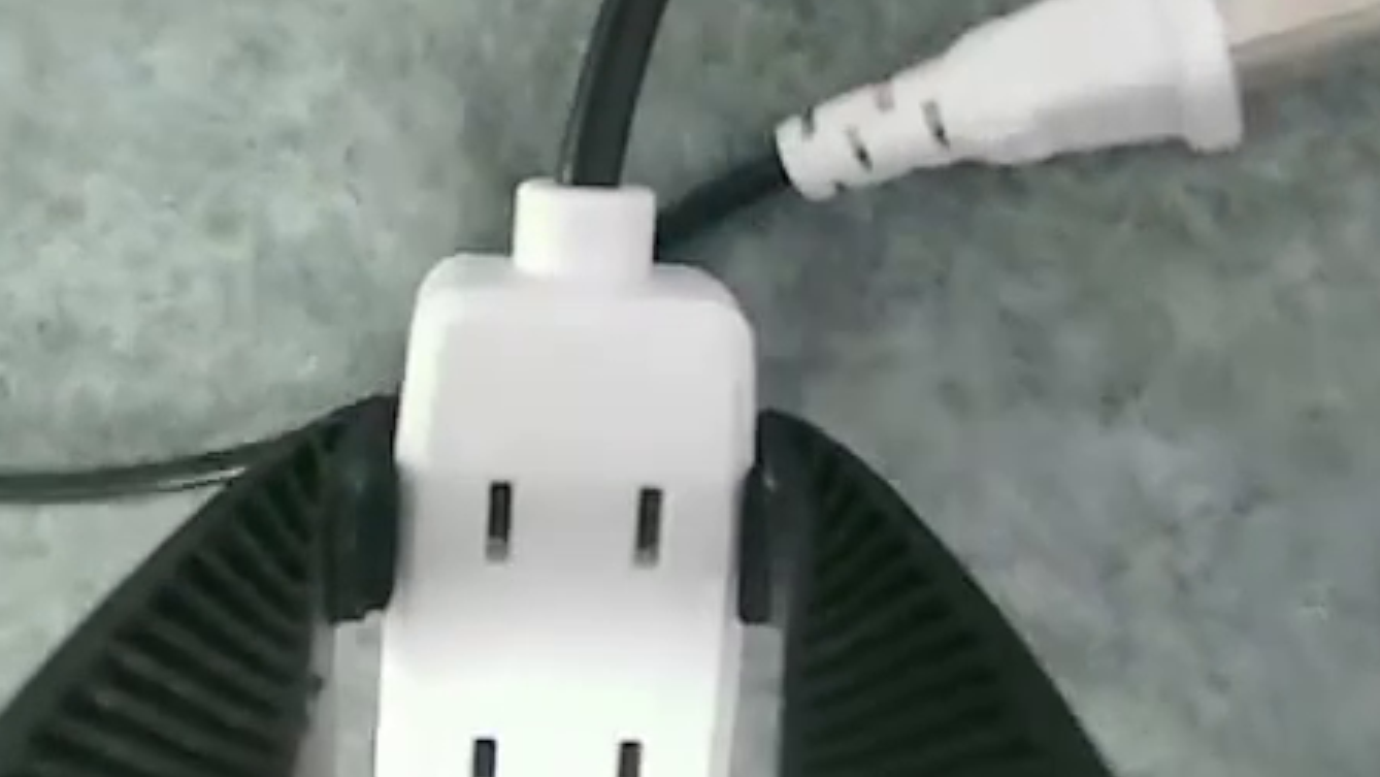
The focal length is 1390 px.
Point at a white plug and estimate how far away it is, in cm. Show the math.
Pixel: (558, 682)
Edges: (404, 518), (737, 538)
Span in pixels = √((737 - 404)² + (538 - 518)²) = 334 px
Physical span ≈ 2.8 cm
Depth = focal length × physical span / span in pixels = 1390 × 2.8 / 334 = 11.7 cm
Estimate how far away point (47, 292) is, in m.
0.150
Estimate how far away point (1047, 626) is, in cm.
14.3
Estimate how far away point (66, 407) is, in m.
0.152
